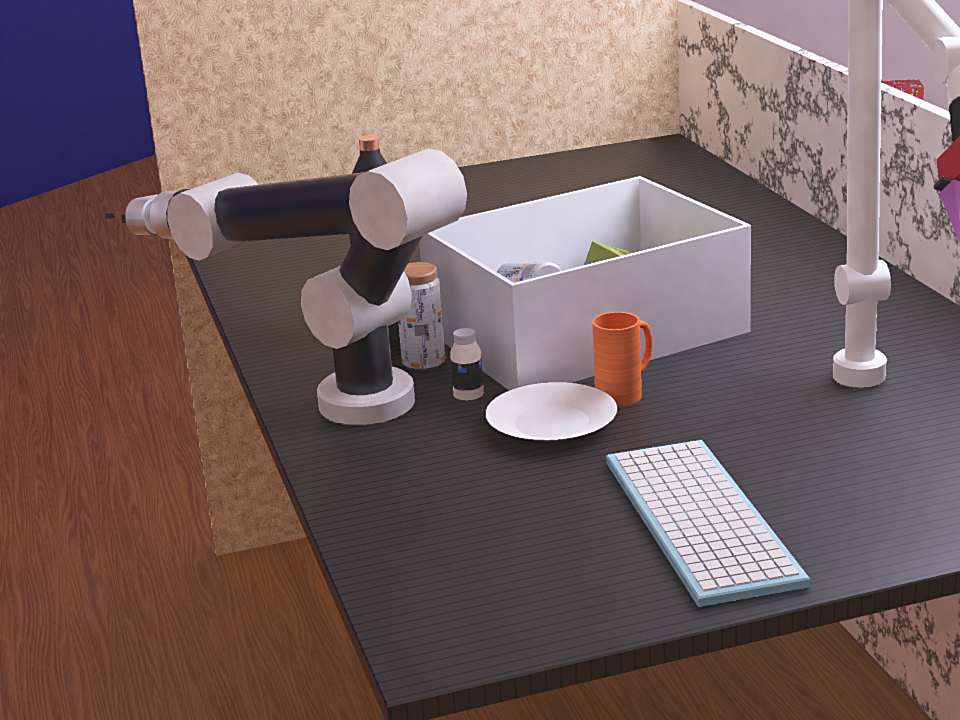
> distance from the mug at (620, 355) to pixel (759, 250)?
Around 0.6 meters.
> Any idea how far the jar at (422, 320) is from pixel (235, 84)?
Around 1.0 meters.
> delta depth the mug at (620, 355) vs the keyboard at (705, 524)?
Around 0.3 meters.
> Work out how far the plate at (551, 411) is from the camera's viewpoint.
Around 2.2 meters.
> What's the depth to the jar at (422, 320)?
Around 2.4 meters.
> Q: distance between the plate at (551, 411) and the keyboard at (705, 524)?
Around 0.4 meters.
